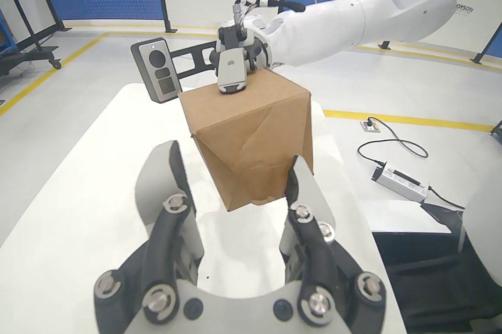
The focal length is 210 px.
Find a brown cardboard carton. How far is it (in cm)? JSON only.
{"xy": [249, 134], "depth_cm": 12.3}
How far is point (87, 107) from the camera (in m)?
1.555
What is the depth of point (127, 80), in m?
1.835
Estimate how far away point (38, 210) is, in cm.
33.7
